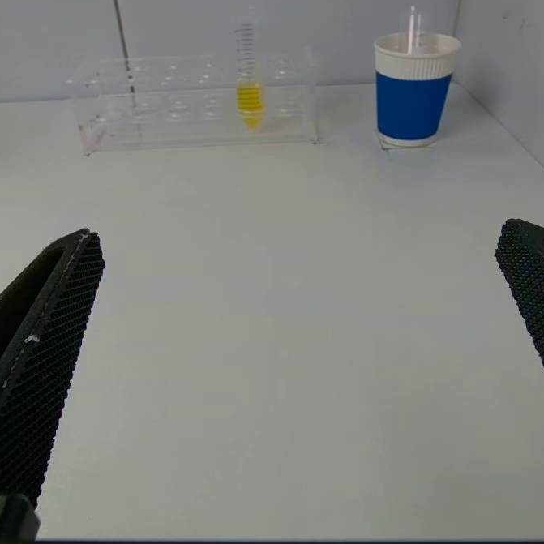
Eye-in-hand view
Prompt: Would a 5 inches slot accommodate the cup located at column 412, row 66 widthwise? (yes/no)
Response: Yes.

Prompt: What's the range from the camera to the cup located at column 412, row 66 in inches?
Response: About 18.0 inches.

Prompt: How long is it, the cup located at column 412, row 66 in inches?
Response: About 4.1 inches.

